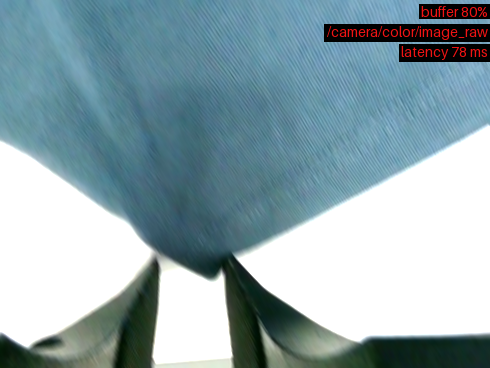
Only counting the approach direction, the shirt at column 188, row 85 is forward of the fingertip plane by 0.8 centimeters.
